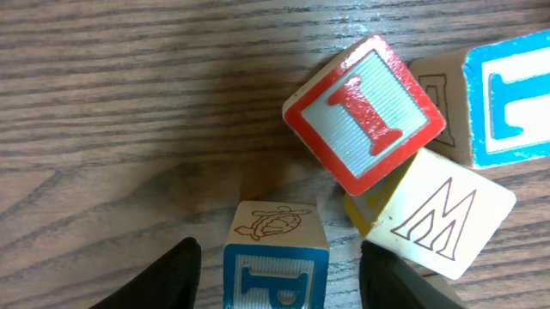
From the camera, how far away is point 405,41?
9.3 cm

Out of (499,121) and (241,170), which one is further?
(241,170)

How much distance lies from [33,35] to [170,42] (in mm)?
48

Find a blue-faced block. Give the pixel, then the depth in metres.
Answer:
[511, 86], 0.066 metres

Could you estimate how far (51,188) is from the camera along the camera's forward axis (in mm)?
109

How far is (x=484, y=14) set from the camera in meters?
0.09

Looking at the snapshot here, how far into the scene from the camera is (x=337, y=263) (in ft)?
0.37

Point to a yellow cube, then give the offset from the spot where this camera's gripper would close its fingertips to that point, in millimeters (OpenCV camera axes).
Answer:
(368, 210), offset (28, -17, -12)

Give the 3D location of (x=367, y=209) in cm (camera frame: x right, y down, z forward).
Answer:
(2.7, 1.6, 8.4)

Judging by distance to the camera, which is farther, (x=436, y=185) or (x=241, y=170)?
(x=241, y=170)

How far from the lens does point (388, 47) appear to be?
0.07 meters

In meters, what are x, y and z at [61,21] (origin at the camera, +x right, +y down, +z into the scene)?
(-0.073, -0.046, 0.095)

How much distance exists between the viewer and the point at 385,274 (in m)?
0.07

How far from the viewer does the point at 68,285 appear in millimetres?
119

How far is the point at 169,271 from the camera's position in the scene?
2.79 inches

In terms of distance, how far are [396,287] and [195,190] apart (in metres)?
0.07

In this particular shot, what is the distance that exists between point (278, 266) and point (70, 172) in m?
0.09

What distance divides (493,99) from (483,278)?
0.09 meters

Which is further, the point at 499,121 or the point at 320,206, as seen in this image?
the point at 320,206
